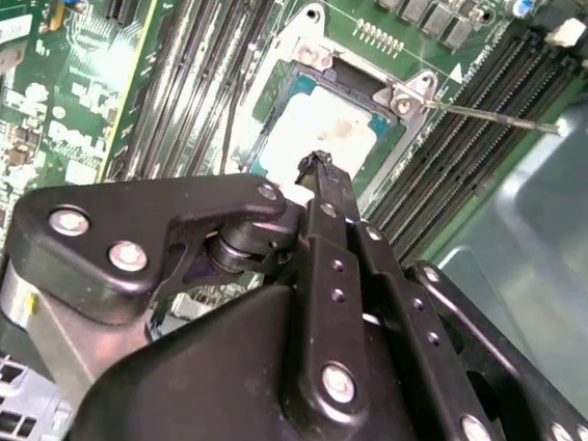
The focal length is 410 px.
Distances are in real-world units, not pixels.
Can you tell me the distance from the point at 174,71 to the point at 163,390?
14.7cm

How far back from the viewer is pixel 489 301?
0.185m

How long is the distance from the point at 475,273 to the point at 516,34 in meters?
0.107

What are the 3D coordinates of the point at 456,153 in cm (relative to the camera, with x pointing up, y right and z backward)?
(3.2, 7.6, -19.1)

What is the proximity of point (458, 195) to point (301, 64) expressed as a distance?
0.101 m

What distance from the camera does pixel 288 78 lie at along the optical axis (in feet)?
0.567

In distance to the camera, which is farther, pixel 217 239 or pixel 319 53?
pixel 319 53

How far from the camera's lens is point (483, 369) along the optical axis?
104mm

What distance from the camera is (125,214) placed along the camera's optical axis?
0.267 feet

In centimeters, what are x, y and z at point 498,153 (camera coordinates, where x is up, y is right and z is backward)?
(3.2, 9.6, -19.2)

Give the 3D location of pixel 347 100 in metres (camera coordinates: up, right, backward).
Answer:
(0.052, 0.023, -0.176)

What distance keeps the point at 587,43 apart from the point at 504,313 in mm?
111

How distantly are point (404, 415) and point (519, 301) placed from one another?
4.73 inches

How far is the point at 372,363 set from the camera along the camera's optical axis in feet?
0.274

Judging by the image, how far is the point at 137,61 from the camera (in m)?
0.141

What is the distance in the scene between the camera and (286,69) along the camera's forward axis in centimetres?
17.3

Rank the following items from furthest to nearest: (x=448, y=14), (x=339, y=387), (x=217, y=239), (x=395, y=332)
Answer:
1. (x=448, y=14)
2. (x=217, y=239)
3. (x=395, y=332)
4. (x=339, y=387)

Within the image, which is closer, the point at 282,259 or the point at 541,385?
the point at 541,385

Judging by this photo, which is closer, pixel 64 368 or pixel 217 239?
pixel 64 368

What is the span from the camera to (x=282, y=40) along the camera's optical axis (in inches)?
6.55

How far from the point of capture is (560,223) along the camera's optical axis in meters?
0.169

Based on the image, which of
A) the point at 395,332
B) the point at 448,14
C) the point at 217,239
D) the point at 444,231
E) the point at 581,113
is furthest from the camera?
the point at 444,231

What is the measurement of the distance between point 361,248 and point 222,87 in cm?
10.1
